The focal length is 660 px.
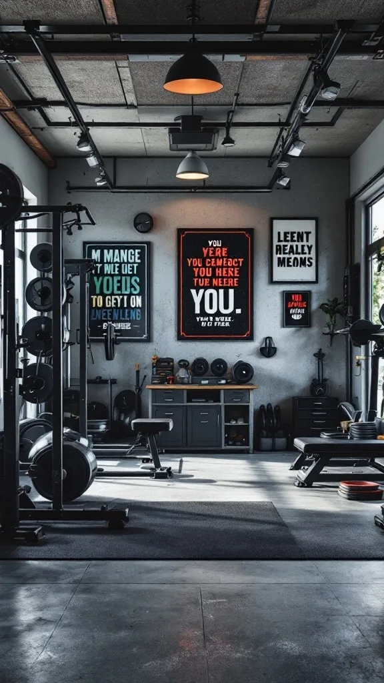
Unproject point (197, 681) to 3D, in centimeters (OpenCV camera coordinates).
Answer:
(2, 120, 234)

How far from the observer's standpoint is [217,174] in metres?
9.39

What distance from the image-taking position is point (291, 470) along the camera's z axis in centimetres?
712

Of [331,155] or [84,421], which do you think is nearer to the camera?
[84,421]

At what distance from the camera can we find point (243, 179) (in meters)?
9.38

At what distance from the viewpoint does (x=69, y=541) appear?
13.9 ft

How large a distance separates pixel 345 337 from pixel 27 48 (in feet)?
18.5

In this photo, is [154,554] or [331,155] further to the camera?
[331,155]

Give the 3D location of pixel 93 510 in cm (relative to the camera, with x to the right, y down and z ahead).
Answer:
(-69, 119, 468)

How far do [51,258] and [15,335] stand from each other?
2.11 metres

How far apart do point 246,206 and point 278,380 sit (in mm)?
2490

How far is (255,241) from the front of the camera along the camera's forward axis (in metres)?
9.35

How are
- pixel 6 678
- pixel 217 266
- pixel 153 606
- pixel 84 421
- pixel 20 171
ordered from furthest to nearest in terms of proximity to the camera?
pixel 217 266 → pixel 20 171 → pixel 84 421 → pixel 153 606 → pixel 6 678

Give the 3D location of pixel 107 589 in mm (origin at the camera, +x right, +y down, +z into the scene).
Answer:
(-423, 1246, 3334)

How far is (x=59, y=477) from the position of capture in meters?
4.68

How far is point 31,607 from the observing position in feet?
10.1

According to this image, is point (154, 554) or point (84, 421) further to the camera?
point (84, 421)

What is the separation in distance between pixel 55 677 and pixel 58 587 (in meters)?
1.01

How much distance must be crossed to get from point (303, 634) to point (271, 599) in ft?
1.39

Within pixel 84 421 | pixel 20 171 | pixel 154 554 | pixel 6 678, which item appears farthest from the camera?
pixel 20 171

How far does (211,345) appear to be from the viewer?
9344 mm

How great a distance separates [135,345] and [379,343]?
4.10 m

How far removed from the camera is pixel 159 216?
9.38m
